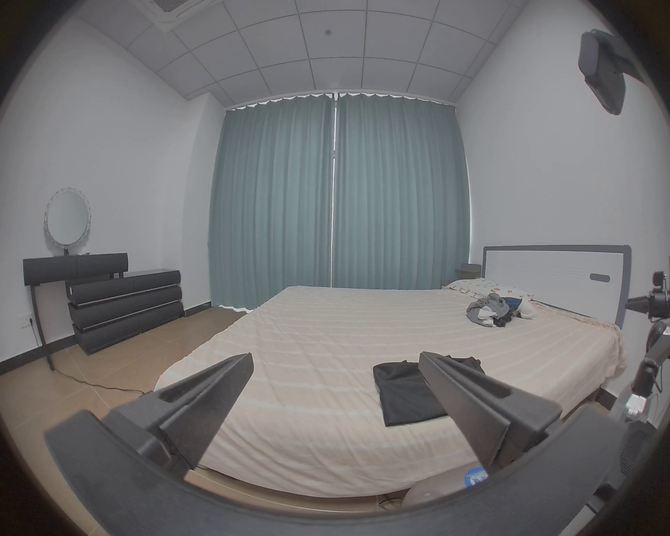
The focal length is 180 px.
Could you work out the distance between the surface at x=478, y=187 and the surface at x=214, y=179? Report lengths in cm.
332.5
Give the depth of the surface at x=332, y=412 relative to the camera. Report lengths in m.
0.322
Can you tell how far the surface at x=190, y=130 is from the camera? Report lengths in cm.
153.0
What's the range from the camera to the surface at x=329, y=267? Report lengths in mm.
2044
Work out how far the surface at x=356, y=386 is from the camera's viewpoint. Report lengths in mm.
407
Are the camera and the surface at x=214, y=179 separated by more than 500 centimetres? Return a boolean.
false
